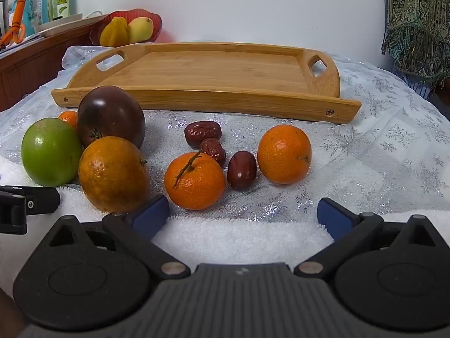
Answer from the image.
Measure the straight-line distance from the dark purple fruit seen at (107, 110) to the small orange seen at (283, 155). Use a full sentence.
The distance from the dark purple fruit seen at (107, 110) to the small orange seen at (283, 155) is 0.131 metres.
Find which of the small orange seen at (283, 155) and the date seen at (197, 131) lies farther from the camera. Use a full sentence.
Of the small orange seen at (283, 155) and the date seen at (197, 131), the one farther from the camera is the date.
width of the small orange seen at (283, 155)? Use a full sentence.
The small orange seen at (283, 155) is approximately 0.037 metres in width.
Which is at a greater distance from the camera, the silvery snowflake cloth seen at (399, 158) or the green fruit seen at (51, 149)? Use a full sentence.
Ranking the silvery snowflake cloth seen at (399, 158) and the green fruit seen at (51, 149) by depth, the farther comes out as the silvery snowflake cloth.
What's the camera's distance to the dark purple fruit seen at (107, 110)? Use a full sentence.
Along the camera's viewing axis, the dark purple fruit seen at (107, 110) is 0.154 metres out.
